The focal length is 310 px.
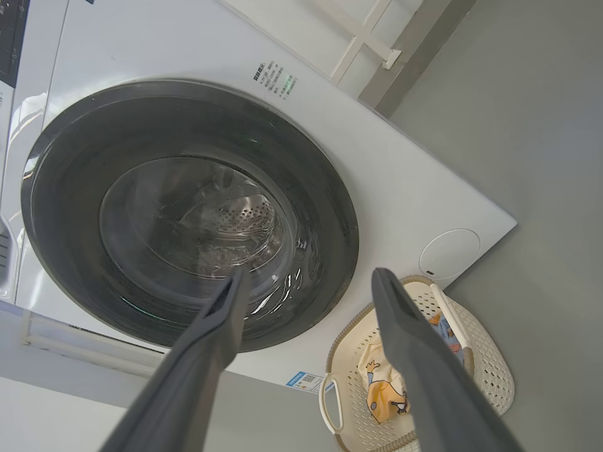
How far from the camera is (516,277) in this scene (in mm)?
495

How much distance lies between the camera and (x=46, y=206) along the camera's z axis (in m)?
0.39

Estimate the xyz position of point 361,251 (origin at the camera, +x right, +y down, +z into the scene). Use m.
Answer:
(0.096, 0.041, 0.508)

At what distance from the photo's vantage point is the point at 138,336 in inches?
20.99

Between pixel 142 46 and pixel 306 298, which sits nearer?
pixel 142 46

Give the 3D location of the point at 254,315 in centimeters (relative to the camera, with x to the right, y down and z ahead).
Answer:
(-8.1, 15.4, 54.1)

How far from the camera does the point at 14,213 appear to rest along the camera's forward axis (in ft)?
1.38

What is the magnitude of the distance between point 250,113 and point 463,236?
1.271 feet

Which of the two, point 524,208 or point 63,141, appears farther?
point 524,208

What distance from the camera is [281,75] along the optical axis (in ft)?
1.17

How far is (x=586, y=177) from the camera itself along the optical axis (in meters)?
0.46

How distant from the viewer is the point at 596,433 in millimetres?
332

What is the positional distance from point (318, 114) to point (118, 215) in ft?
1.06

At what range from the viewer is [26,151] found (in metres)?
0.38

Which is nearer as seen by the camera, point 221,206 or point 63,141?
point 63,141

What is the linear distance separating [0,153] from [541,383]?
0.76 meters

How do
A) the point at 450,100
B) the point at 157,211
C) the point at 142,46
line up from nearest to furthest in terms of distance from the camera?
the point at 142,46, the point at 157,211, the point at 450,100

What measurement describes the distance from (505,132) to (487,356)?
1.531 feet

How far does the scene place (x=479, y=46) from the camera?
844mm

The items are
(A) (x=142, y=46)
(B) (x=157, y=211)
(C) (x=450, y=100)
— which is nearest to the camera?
(A) (x=142, y=46)

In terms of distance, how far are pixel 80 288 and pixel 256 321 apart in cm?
27.9

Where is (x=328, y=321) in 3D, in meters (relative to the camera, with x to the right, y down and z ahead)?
(0.051, 0.180, 0.594)

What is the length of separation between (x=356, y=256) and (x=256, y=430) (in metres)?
0.81
